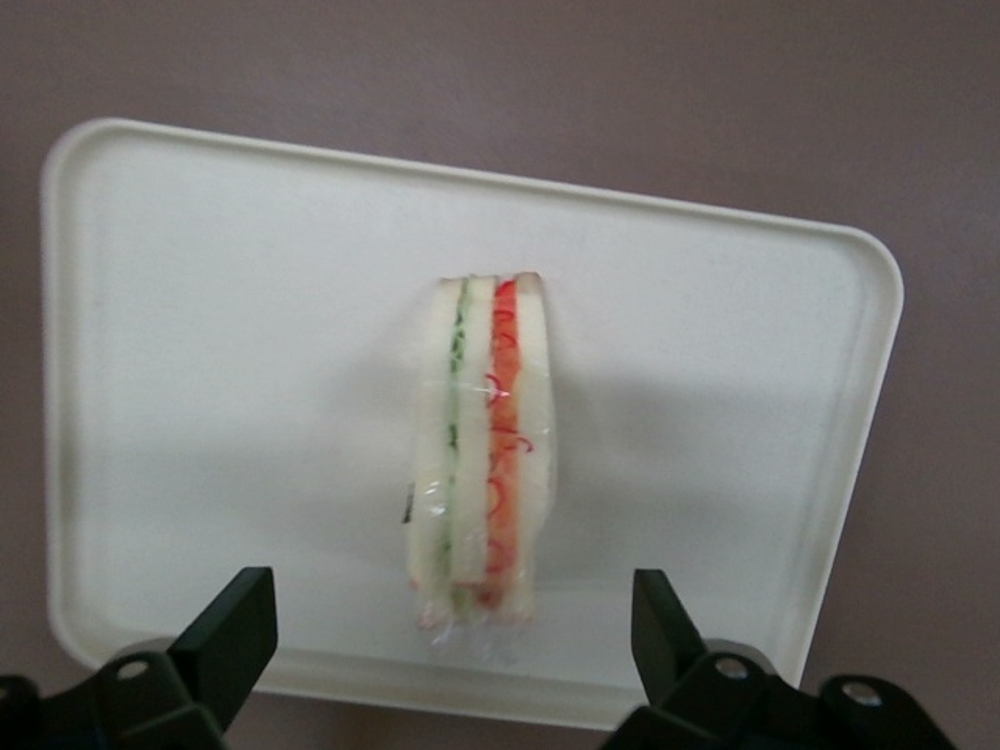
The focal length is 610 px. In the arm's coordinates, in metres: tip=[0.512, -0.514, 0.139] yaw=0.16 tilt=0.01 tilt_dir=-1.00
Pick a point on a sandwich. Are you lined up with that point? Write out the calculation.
Sandwich: pixel (480, 453)
Going straight down, the gripper lands at: (468, 510)
Error right in the picture ≈ 0.005 m
Error up in the picture ≈ 0.016 m
Picture right, in the arm's axes = (cos(yaw), sin(yaw)) = (cos(0.16), sin(0.16)) = (0.987, 0.159)
Picture up, in the arm's axes = (-sin(yaw), cos(yaw)) = (-0.159, 0.987)
Move = error right × picture right + error up × picture up = 0.005 × (0.987, 0.159) + 0.016 × (-0.159, 0.987) = (0.002, 0.017) m
Goal = tip + move = (0.512, -0.514) + (0.002, 0.017) = (0.514, -0.497) m
Length of the move = √(0.002² + 0.017²) = 0.017 m
Lined up (within 0.02 m)? 0.017 < 0.02, so yes
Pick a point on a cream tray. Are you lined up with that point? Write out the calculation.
Cream tray: pixel (235, 344)
Going straight down, the gripper lands at: (468, 510)
Error right in the picture ≈ -0.111 m
Error up in the picture ≈ 0.050 m
Picture right, in the arm's axes = (cos(yaw), sin(yaw)) = (cos(0.16), sin(0.16)) = (0.987, 0.159)
Picture up, in the arm's axes = (-sin(yaw), cos(yaw)) = (-0.159, 0.987)
Move = error right × picture right + error up × picture up = -0.111 × (0.987, 0.159) + 0.050 × (-0.159, 0.987) = (-0.118, 0.032) m
Goal = tip + move = (0.512, -0.514) + (-0.118, 0.032) = (0.394, -0.482) m
Length of the move = √((-0.118)² + 0.032²) = 0.122 m
Lined up (within 0.02 m)? 0.122 ≥ 0.02, so no
